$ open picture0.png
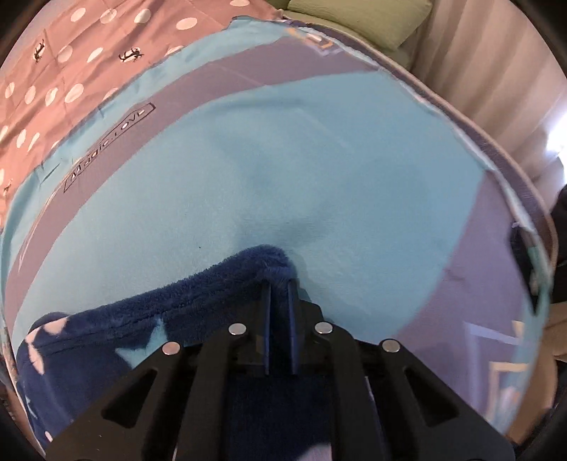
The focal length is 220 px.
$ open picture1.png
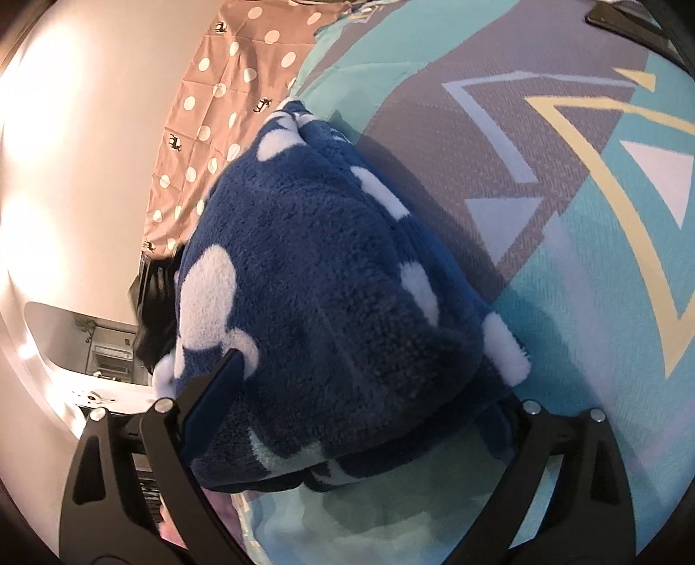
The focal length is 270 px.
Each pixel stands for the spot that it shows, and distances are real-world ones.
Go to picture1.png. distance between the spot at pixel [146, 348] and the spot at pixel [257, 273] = 24 centimeters.
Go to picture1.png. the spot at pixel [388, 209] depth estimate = 10 centimeters.
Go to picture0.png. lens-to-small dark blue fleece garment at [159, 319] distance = 11 centimeters.
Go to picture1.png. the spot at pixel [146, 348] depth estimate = 23 centimeters.
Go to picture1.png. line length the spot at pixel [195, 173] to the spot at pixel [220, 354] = 118 centimeters.
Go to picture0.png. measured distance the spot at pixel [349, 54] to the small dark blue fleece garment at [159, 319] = 46 centimeters.
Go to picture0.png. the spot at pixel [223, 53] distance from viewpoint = 29 centimeters.
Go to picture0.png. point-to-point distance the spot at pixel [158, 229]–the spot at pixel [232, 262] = 6 centimeters.
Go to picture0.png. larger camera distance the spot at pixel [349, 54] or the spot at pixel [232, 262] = The spot at pixel [349, 54].
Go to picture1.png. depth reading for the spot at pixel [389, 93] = 19 centimeters.
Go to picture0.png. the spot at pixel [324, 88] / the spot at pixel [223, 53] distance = 23 centimeters.
